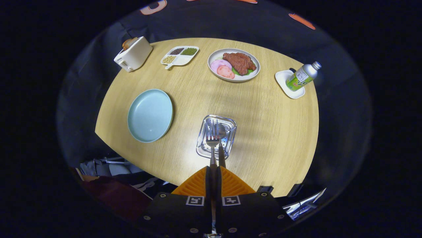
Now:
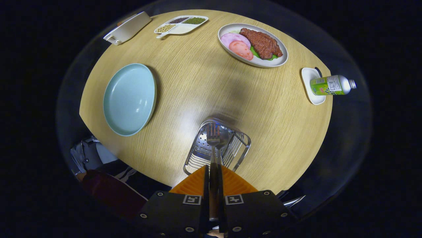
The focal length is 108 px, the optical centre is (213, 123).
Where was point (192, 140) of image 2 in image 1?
[200, 143]
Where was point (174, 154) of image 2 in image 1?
[187, 156]
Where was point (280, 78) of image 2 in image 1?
[258, 87]
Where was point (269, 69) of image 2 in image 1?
[248, 81]
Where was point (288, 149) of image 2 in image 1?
[283, 140]
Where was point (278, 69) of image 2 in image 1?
[255, 80]
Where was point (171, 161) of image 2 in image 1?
[185, 162]
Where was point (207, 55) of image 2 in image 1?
[203, 80]
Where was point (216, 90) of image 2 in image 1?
[213, 103]
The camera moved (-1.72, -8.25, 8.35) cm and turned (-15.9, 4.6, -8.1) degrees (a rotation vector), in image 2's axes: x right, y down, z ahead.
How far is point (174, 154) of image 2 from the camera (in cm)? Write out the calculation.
In image 1: (187, 156)
Lens distortion: too large to triangulate
Depth ~ 25.0 cm
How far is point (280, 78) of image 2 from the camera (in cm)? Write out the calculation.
In image 1: (258, 87)
Lens distortion: too large to triangulate
Depth ~ 22.6 cm
